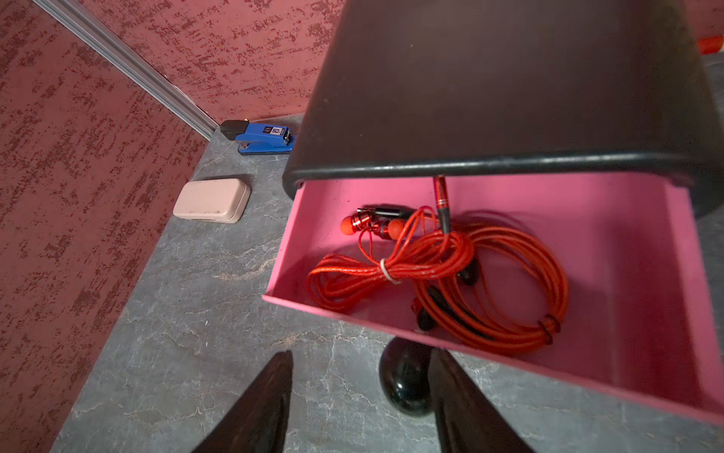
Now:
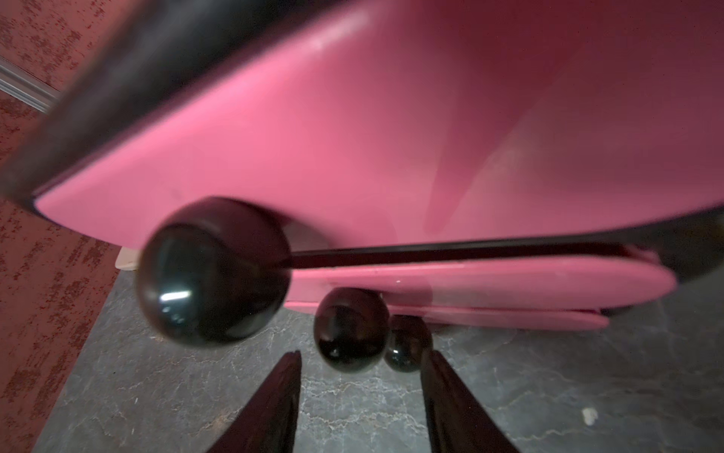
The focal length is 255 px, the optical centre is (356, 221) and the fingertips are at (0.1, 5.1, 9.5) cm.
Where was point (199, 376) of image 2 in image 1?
[268, 308]
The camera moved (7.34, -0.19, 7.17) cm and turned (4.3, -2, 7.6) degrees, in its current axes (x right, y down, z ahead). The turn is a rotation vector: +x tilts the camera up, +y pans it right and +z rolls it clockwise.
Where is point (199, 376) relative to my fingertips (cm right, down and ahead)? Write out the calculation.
Same point in image 1: (268, 308)
Lens distortion: small
Corrected for the turn = (268, 308) rotated by (-4.3, 2, -7.6) degrees = (289, 340)
Parallax in x = 289 - 199 = 90 px
Pixels from centre = 289 - 356 = -67 px
Depth = (focal length * move right - pixels from centre * move ahead) / parallax = (255 * 7.34 - (-67) * 7.17) / 90 = (1871.7 - (-480.39)) / 90 = 2352.09 / 90 = 26.1 cm
Right of the camera: about -16.1 cm
Down from the camera: about 14.8 cm
Offset = (right, down, depth) - fingertips = (-16.1, 14.8, 26.1) - (0.1, 5.1, 9.5) = (-16.2, 9.7, 16.6) cm
Between the fingers? no
